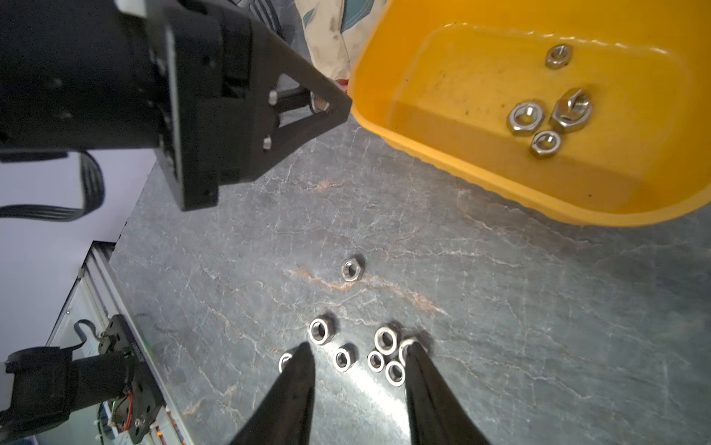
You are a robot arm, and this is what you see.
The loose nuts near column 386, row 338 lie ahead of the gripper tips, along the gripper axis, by 10 cm.
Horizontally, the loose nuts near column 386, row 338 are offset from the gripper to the right.
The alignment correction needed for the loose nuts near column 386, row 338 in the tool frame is 3 cm to the right and 11 cm down.
